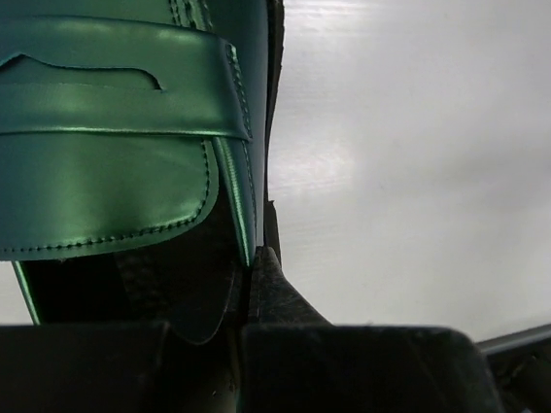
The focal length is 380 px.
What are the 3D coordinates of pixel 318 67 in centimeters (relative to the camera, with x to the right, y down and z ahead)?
(3.0, -9.8, 27.0)

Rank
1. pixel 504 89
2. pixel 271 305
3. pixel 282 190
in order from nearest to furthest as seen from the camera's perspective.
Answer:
pixel 271 305, pixel 282 190, pixel 504 89

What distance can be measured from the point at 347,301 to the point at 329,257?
0.06 metres

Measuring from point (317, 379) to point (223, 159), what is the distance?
7.6 centimetres

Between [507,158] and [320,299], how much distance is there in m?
0.22

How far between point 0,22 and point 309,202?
0.806 ft

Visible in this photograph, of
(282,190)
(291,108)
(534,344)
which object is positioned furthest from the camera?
(534,344)

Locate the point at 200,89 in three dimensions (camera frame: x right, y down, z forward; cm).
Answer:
(-1.9, -2.9, 9.4)

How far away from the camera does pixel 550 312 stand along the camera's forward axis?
46.5 centimetres

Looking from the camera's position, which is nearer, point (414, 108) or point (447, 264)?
point (414, 108)

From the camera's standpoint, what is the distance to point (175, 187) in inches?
3.72

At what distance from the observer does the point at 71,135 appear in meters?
0.08

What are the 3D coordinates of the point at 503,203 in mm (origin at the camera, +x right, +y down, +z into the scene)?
(222, -3, 373)

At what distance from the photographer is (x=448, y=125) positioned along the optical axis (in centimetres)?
32.1

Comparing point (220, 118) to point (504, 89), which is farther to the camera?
point (504, 89)

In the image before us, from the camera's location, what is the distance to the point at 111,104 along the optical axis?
8.5 cm

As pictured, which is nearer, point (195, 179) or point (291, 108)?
point (195, 179)

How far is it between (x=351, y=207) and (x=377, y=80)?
0.10m

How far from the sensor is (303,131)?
0.28 meters

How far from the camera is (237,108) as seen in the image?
10.2cm

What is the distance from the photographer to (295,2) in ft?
0.82

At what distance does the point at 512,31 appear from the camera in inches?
12.07

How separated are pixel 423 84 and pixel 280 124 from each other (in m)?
0.12
